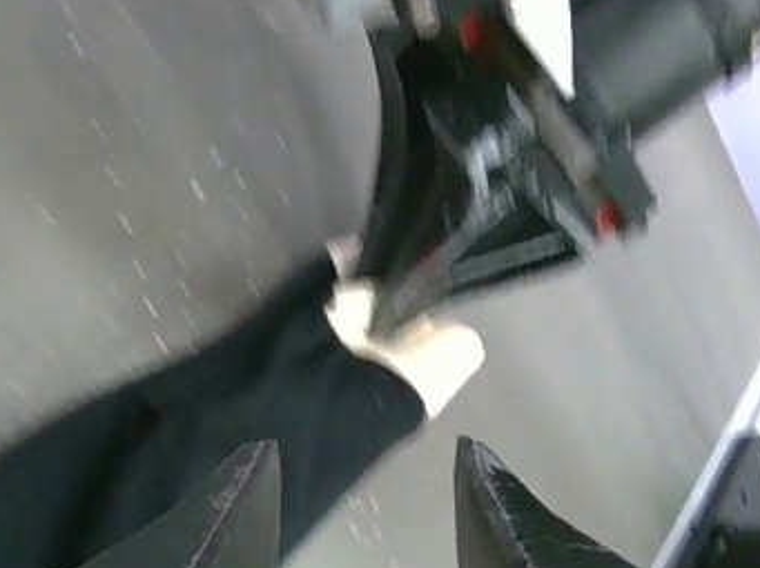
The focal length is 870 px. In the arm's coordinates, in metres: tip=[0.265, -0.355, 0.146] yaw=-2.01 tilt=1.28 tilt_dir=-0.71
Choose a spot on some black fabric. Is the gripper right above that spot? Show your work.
Black fabric: at (125, 455)
Going straight down, the gripper lands at: (79, 520)
Gap right in the image ≈ 0.012 m
Gap up in the image ≈ 0.020 m
Image right, in the arm's axes = (cos(yaw), sin(yaw)) = (cos(-2.01), sin(-2.01)) = (-0.425, -0.905)
Image up, in the arm's axes = (-sin(yaw), cos(yaw)) = (0.905, -0.425)
Move = gap right × image right + gap up × image up = 0.012 × (-0.425, -0.905) + 0.020 × (0.905, -0.425) = (0.013, -0.019) m
Goal = tip + move = (0.265, -0.355) + (0.013, -0.019) = (0.278, -0.374) m
Distance to move = √(0.013² + (-0.019)²) = 0.023 m
Lined up (within 0.02 m)? 0.023 ≥ 0.02, so no
